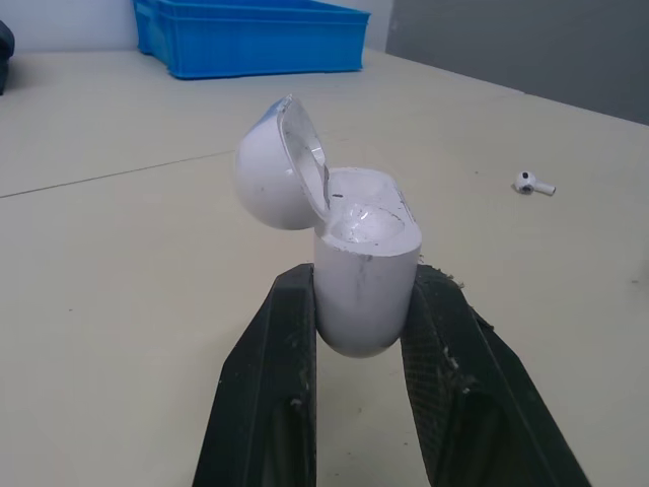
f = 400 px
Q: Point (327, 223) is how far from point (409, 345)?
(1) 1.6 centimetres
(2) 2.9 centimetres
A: 2
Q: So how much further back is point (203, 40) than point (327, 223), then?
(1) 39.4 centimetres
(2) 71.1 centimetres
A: 1
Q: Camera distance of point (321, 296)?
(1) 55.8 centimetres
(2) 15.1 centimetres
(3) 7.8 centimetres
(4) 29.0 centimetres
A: 3
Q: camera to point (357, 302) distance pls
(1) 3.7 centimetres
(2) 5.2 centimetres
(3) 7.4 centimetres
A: 3
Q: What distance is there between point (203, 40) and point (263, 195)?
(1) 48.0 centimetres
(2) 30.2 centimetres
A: 1
